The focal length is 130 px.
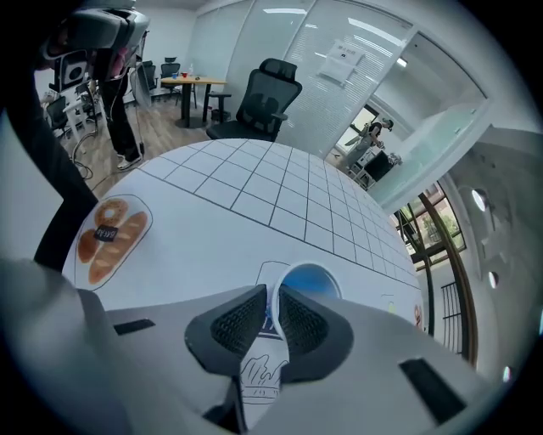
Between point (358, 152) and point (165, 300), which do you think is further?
point (358, 152)

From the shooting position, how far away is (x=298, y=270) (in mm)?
122

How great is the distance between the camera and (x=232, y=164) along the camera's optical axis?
0.263 m

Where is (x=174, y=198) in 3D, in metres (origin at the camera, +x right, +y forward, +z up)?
(-0.159, 0.175, 0.038)

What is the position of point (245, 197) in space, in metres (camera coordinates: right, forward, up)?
(-0.049, 0.228, 0.044)

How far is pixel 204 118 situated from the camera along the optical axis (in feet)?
5.454

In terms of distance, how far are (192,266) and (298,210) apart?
211 mm

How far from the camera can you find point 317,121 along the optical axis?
1221mm

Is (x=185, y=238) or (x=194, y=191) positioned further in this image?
(x=194, y=191)

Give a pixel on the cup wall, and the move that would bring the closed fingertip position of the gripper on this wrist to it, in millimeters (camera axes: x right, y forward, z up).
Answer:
(305, 279), offset (42, 22, -10)

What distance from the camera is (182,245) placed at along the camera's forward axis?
14.9 centimetres

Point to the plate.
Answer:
[111, 234]

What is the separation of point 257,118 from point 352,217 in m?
1.301

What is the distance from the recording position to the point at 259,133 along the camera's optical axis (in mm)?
1083

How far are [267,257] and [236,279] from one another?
0.054 metres

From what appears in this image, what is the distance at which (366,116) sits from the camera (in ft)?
8.223

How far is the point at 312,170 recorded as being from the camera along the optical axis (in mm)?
386

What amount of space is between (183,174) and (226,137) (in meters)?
0.915

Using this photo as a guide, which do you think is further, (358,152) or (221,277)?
(358,152)
